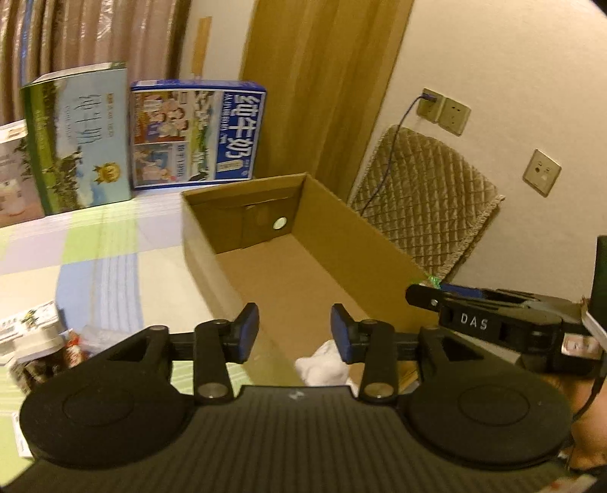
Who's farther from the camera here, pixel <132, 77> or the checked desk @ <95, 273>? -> The farther one is pixel <132, 77>.
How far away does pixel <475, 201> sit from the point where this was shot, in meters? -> It's 0.597 m away.
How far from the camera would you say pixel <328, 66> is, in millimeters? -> I'd say 660 mm.
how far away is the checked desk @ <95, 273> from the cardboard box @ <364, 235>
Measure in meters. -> Just about 0.412 m.
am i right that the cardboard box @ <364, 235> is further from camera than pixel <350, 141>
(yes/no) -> No
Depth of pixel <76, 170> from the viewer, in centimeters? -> Somewhere near 39.7 cm.
